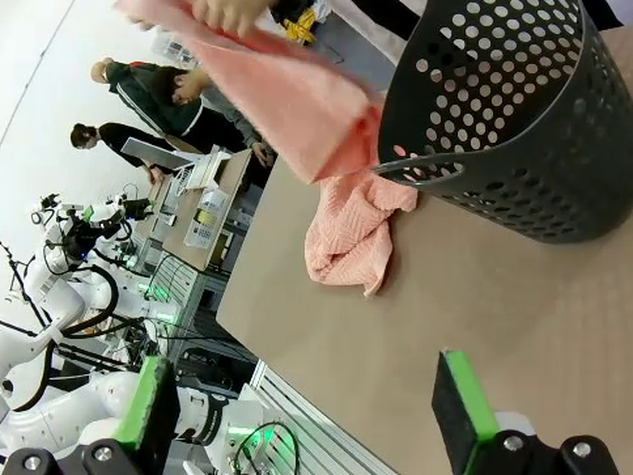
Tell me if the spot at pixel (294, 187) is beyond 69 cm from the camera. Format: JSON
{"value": true}
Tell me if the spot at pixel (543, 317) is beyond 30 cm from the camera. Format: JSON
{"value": true}
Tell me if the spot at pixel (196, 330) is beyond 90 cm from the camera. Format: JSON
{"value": true}
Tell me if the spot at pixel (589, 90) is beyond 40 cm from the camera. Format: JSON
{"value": false}
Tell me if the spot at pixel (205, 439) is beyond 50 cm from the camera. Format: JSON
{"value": true}
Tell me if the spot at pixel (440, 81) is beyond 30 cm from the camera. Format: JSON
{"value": true}
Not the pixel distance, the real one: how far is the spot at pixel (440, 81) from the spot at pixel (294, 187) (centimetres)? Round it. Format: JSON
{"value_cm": 65}
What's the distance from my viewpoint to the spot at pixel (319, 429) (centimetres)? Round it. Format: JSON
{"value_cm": 92}
